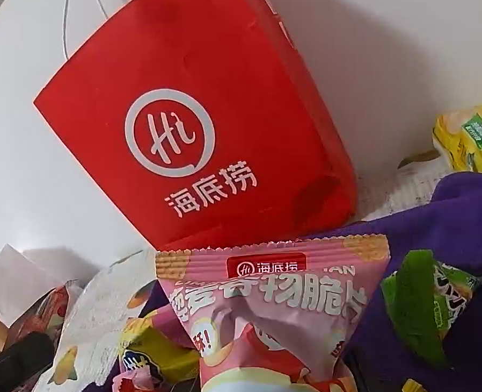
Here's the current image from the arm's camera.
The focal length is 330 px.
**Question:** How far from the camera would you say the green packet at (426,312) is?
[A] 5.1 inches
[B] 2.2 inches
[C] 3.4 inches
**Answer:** A

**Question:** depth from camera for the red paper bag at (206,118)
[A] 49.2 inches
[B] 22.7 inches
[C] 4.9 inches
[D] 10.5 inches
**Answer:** D

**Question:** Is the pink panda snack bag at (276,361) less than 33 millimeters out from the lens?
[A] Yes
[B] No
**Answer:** B

